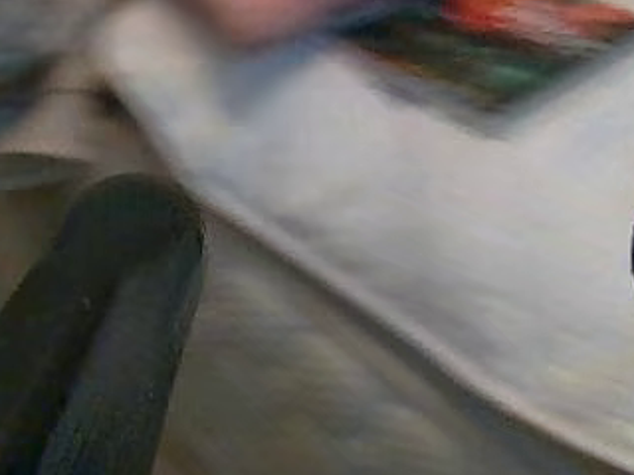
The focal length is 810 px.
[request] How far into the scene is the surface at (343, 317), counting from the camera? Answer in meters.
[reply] Maybe 0.456m.
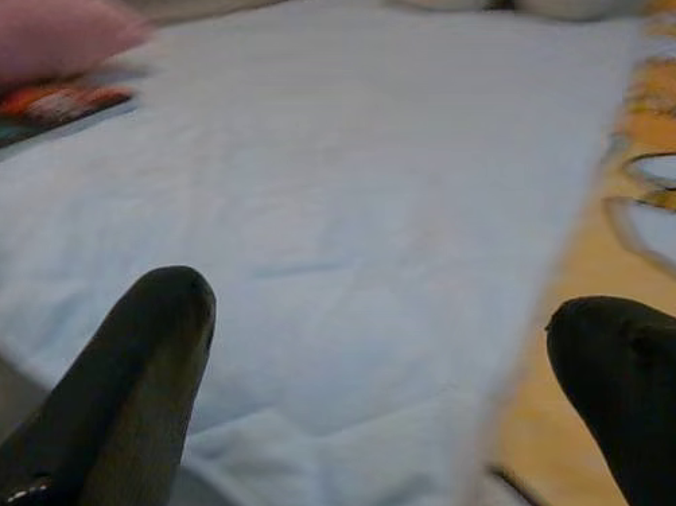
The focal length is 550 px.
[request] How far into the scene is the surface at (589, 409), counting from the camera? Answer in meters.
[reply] Maybe 0.092m.
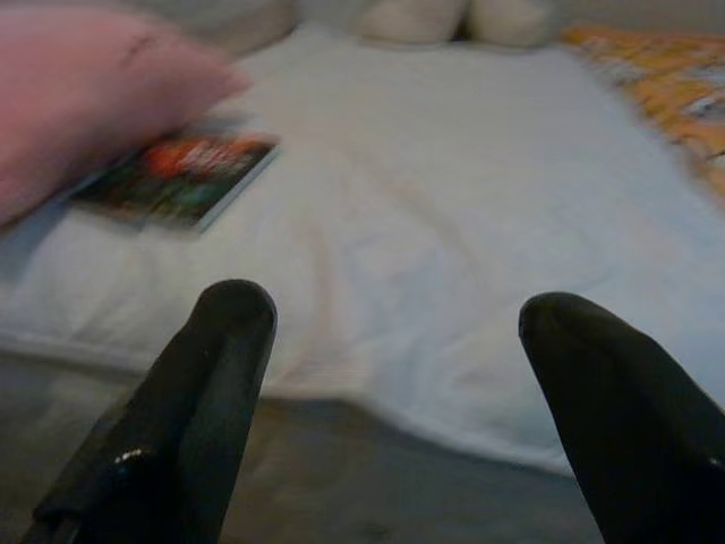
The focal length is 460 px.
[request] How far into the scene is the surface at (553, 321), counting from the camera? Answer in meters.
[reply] Maybe 0.092m.
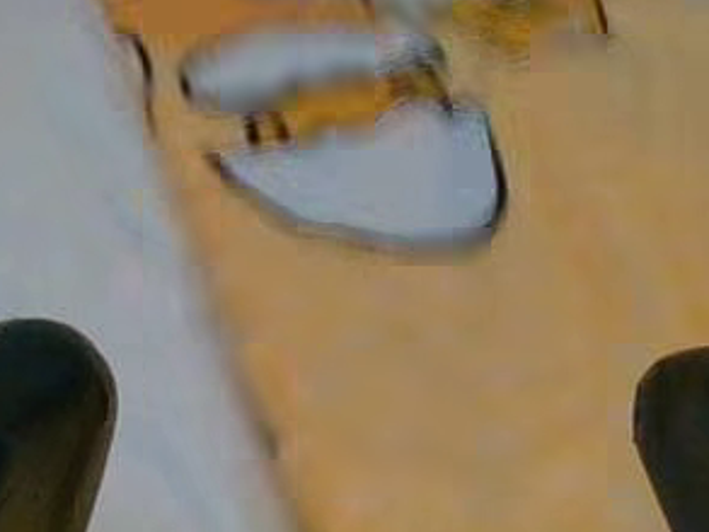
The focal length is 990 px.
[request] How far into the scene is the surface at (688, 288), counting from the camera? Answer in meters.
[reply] Maybe 0.379m.
